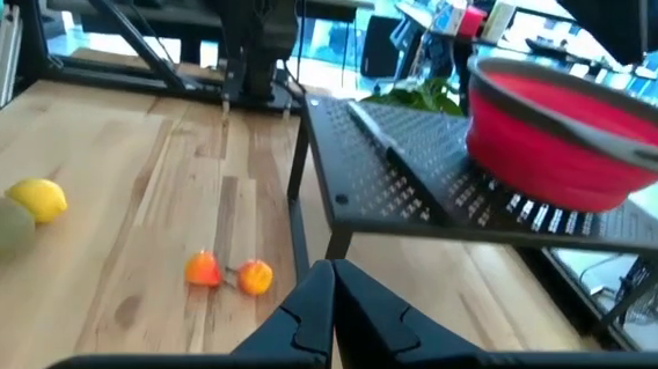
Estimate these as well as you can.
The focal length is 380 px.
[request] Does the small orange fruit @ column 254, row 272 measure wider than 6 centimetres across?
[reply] no
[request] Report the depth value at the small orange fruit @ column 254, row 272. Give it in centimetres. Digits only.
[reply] 34.7
